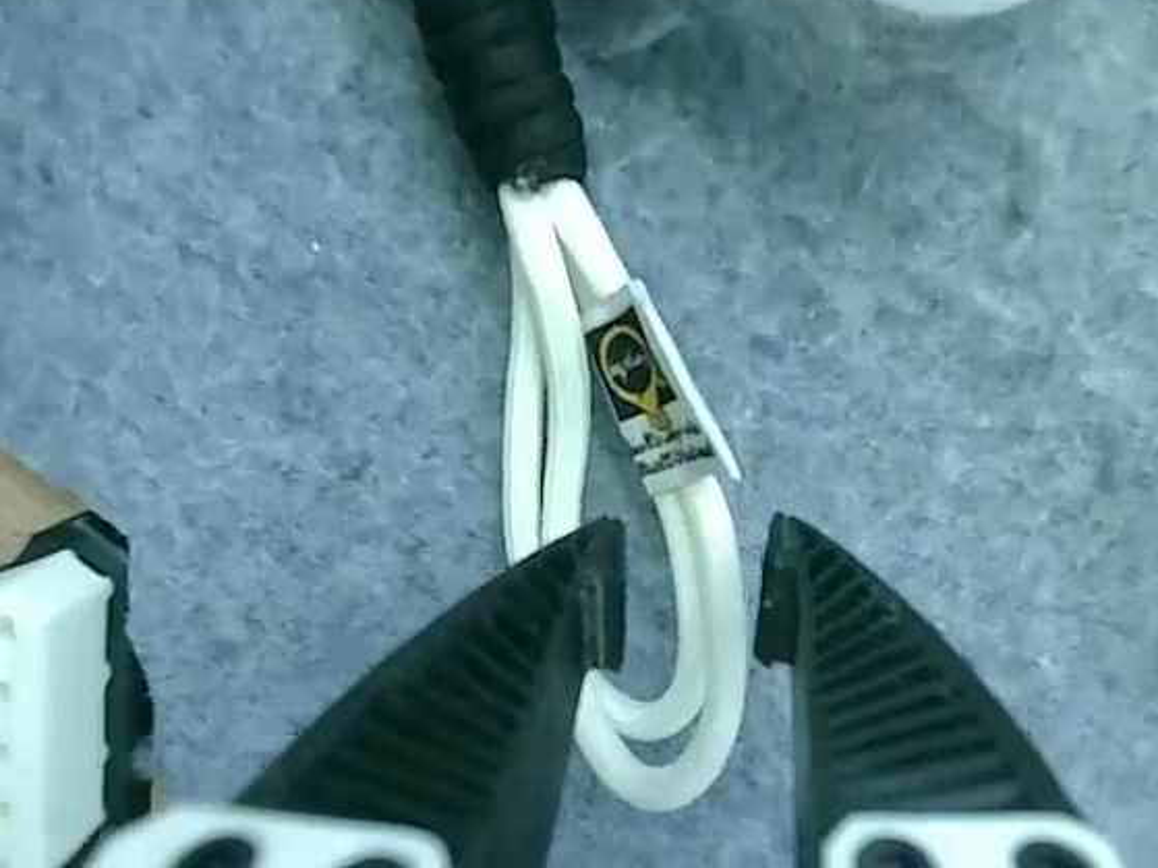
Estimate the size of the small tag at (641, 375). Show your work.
True size: about 2.7 cm
Edge pixels: (604, 301), (693, 479)
Size in pixels = sqrt((693 - 604)^2 + (479 - 301)^2) = 199 px
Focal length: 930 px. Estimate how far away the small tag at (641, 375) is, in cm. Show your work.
Distance from the camera = focal length * true size / size in pixels = 930 * 2.7 / 199 = 12.6 cm
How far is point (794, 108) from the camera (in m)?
0.129
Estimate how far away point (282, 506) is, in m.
0.147
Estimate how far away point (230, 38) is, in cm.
13.3
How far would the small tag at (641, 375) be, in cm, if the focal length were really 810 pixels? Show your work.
Distance from the camera = focal length * true size / size in pixels = 810 * 2.7 / 199 = 11.0 cm
